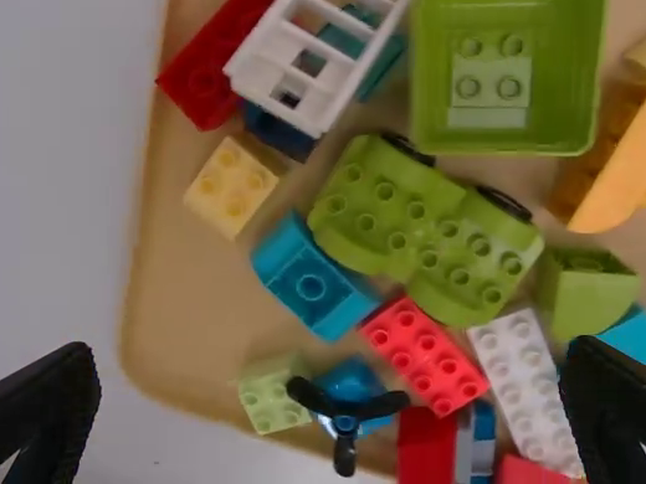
The yellow block at pixel x=234, y=188 reaches the white ladder at pixel x=333, y=19 after moving, by the camera's directions, 1.7 in to the right, 2.4 in up and 1.7 in back.
to get centred horizontally in the frame, the red block at pixel x=209, y=56 needs to go right.
from the camera's view, the blue block at pixel x=641, y=346 is, relative to the white ladder at pixel x=333, y=19, on the right.
